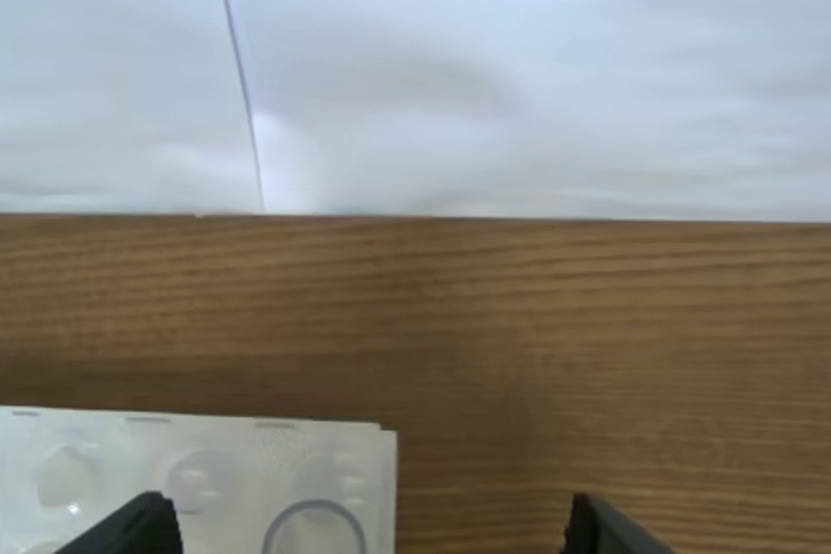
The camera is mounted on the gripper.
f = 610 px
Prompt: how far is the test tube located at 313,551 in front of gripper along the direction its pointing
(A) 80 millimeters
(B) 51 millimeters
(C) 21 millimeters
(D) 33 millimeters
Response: (C) 21 millimeters

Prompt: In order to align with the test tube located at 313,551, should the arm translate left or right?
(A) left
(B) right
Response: (A) left

